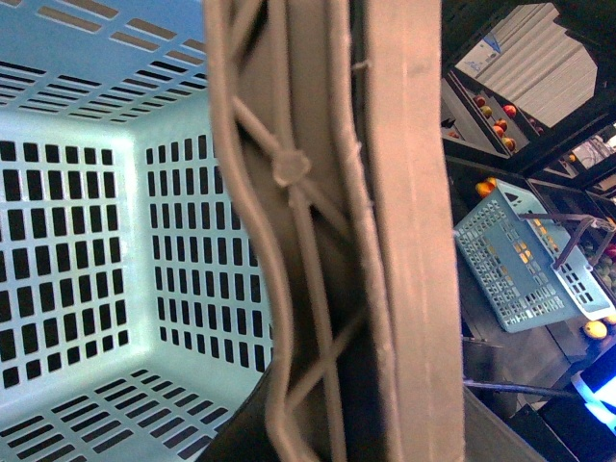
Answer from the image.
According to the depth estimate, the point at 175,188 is 29.8 cm from the camera.
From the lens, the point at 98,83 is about 22.2 cm away.
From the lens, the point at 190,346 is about 31.1 cm away.
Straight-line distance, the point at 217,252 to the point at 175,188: 6.3 cm.
